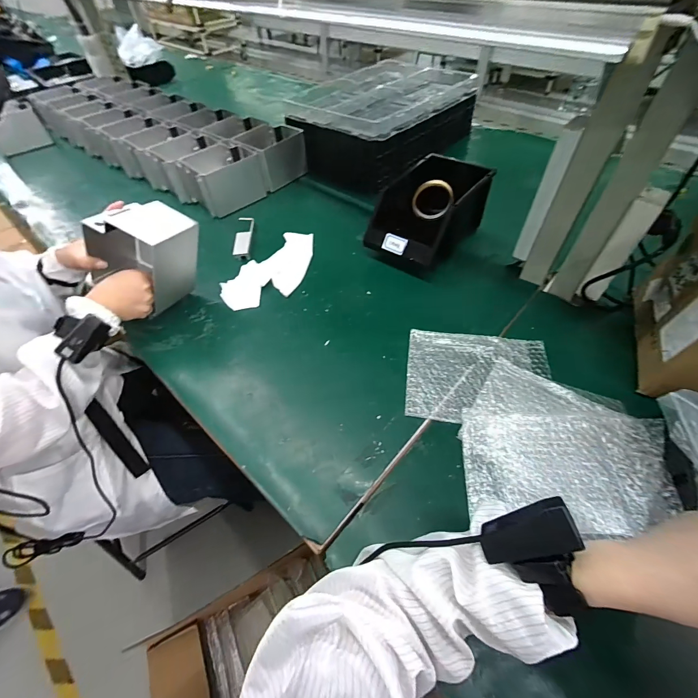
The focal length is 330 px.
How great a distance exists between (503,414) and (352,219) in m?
0.572

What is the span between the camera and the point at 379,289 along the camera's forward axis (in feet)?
2.124

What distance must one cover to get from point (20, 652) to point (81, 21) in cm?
199.8

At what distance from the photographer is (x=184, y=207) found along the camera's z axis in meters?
0.898

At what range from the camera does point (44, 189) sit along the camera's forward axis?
94.6 cm

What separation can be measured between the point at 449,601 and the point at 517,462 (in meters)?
0.215

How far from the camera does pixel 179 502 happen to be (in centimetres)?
67.8

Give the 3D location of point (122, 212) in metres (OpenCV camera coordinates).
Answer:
(-0.356, -0.215, 0.526)

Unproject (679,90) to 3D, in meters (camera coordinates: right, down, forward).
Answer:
(0.358, -0.280, 0.363)

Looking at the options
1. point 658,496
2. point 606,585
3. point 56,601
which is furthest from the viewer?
point 56,601

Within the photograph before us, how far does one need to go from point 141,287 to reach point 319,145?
865 millimetres

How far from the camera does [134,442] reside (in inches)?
26.37

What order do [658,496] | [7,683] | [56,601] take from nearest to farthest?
[658,496] → [7,683] → [56,601]

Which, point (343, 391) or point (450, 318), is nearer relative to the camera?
point (343, 391)

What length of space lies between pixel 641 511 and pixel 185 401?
60.4cm

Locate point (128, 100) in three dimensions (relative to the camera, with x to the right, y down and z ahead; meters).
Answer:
(-0.734, -0.826, 1.112)

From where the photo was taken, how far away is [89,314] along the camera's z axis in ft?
1.569

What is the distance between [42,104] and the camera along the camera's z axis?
3.631 feet

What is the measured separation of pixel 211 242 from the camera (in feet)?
2.647

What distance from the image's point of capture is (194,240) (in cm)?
58.0

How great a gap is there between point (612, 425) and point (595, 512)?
0.120 m

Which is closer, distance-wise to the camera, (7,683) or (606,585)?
(606,585)
